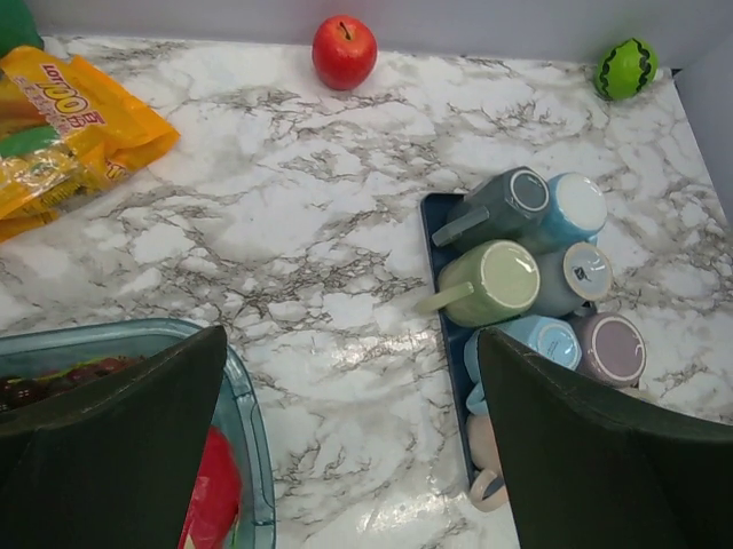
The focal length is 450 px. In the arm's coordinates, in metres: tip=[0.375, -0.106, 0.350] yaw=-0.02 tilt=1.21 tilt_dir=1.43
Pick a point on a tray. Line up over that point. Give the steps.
Tray: at (31, 353)
Where the gripper would land: (268, 399)
Gap right in the image ≈ -0.186 m
Gap up in the image ≈ 0.025 m
Image right, in the arm's axes = (cos(yaw), sin(yaw)) = (cos(-0.02), sin(-0.02)) = (1.000, -0.020)
Image up, in the arm's axes = (-sin(yaw), cos(yaw)) = (0.020, 1.000)
Move = gap right · image right + gap up · image up = -0.186 · (1.000, -0.020) + 0.025 · (0.020, 1.000) = (-0.185, 0.029) m
Goal = tip + move = (0.375, -0.106) + (-0.185, 0.029) = (0.190, -0.077) m
Length of the move = √((-0.185)² + 0.029²) = 0.187 m
Lined up before moving (within 0.02 m)? 0.187 ≥ 0.02, so no
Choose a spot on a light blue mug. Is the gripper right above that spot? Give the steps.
Light blue mug: at (576, 216)
Where the gripper would land: (268, 399)
Gap right in the image ≈ 0.325 m
Gap up in the image ≈ 0.200 m
Image right, in the arm's axes = (cos(yaw), sin(yaw)) = (cos(-0.02), sin(-0.02)) = (1.000, -0.020)
Image up, in the arm's axes = (-sin(yaw), cos(yaw)) = (0.020, 1.000)
Move = gap right · image right + gap up · image up = 0.325 · (1.000, -0.020) + 0.200 · (0.020, 1.000) = (0.329, 0.194) m
Goal = tip + move = (0.375, -0.106) + (0.329, 0.194) = (0.704, 0.088) m
Length of the move = √(0.329² + 0.194²) = 0.382 m
Lined up (within 0.02 m)? 0.382 ≥ 0.02, so no
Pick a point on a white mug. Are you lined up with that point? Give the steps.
White mug: at (482, 443)
Where the gripper would land: (268, 399)
Gap right in the image ≈ 0.215 m
Gap up in the image ≈ -0.045 m
Image right, in the arm's axes = (cos(yaw), sin(yaw)) = (cos(-0.02), sin(-0.02)) = (1.000, -0.020)
Image up, in the arm's axes = (-sin(yaw), cos(yaw)) = (0.020, 1.000)
Move = gap right · image right + gap up · image up = 0.215 · (1.000, -0.020) + (-0.045) · (0.020, 1.000) = (0.214, -0.049) m
Goal = tip + move = (0.375, -0.106) + (0.214, -0.049) = (0.589, -0.155) m
Length of the move = √(0.214² + (-0.049)²) = 0.220 m
Lined up (within 0.02 m)? 0.220 ≥ 0.02, so no
